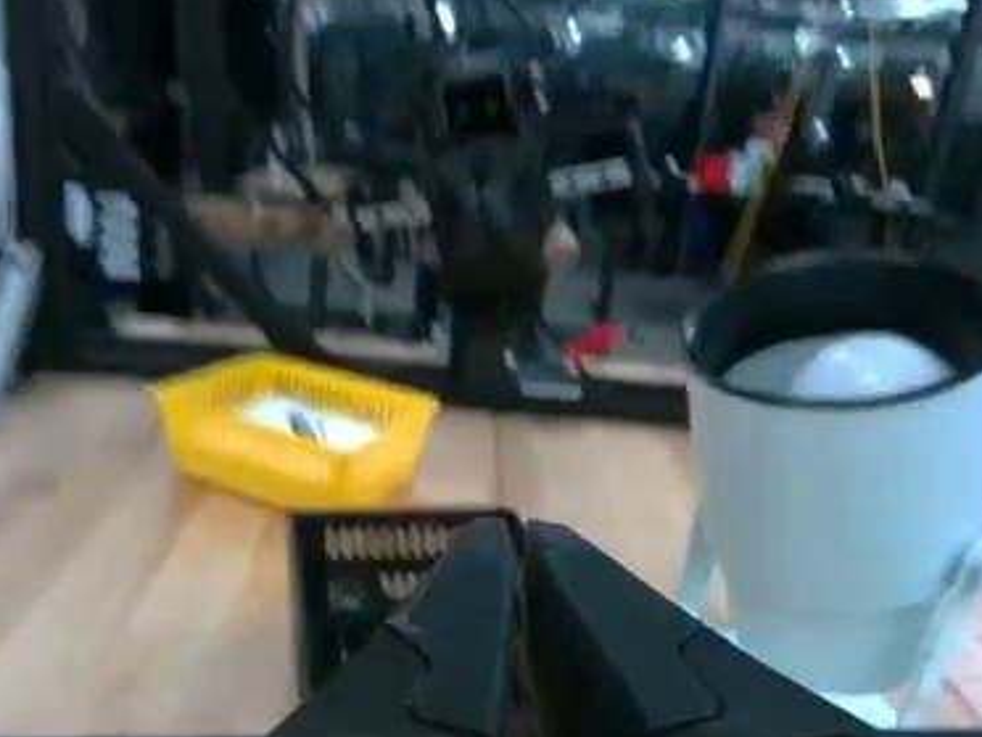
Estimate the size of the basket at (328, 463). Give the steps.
Actual span ≈ 16.5 cm
Edge pixels: (157, 400), (413, 464)
Span in pixels = sqrt((413 - 157)^2 + (464 - 400)^2) = 264 px
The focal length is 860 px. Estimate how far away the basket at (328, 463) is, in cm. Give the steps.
Distance from the camera = focal length * actual span / span in pixels = 860 * 16.5 / 264 = 53.8 cm
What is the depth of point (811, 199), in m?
3.38
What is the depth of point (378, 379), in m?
0.75
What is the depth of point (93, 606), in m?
0.41
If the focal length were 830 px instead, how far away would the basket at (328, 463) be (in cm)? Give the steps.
Distance from the camera = focal length * actual span / span in pixels = 830 * 16.5 / 264 = 51.9 cm
